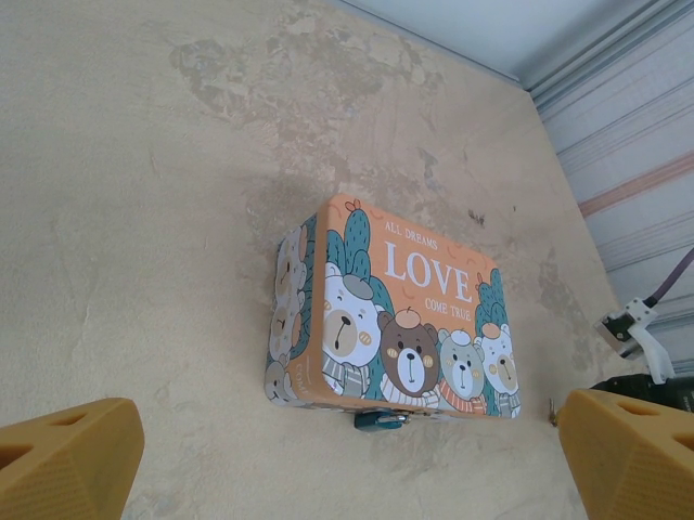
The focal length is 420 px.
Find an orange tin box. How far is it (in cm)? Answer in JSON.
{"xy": [392, 320], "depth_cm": 26.3}
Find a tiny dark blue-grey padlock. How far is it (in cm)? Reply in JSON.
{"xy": [372, 421], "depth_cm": 28.9}
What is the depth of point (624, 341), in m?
0.40
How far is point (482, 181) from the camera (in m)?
0.55
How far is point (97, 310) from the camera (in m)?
0.23
